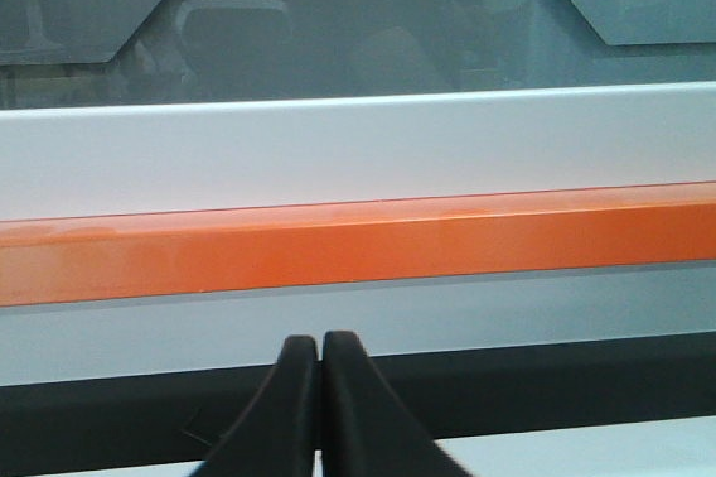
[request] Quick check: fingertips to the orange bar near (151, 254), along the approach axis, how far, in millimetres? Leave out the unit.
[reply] 82
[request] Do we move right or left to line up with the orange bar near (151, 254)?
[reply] left
